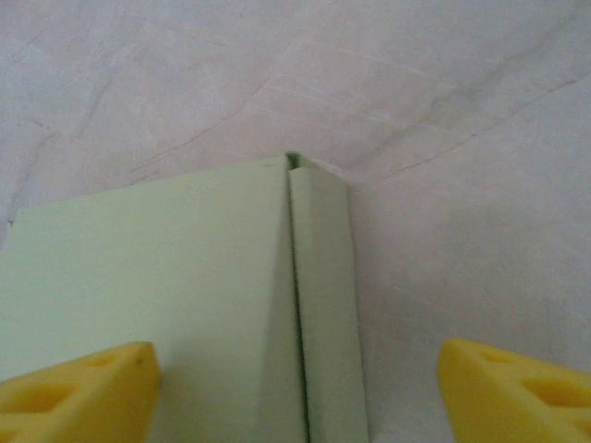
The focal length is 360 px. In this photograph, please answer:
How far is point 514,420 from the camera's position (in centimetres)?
6.2

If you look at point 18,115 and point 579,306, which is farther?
point 18,115

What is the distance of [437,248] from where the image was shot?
0.126 m

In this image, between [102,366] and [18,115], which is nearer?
[102,366]

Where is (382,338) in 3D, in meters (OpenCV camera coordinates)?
(0.034, 0.042, 0.133)

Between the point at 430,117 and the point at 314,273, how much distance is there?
0.072 meters

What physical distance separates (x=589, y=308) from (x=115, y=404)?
13.0 centimetres

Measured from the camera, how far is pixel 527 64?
116 mm

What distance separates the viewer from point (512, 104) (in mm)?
118

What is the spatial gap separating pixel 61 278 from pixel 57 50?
0.169m

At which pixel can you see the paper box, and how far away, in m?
(324, 305), 0.108 m

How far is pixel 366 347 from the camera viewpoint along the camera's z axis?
13.5 centimetres

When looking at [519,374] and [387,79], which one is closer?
[519,374]

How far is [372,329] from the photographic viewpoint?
135 mm

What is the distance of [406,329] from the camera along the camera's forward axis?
0.424 feet

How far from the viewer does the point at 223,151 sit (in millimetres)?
167

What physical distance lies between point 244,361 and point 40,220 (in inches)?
4.72

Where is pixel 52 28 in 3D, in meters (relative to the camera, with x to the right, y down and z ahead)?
(-0.153, -0.124, 0.230)
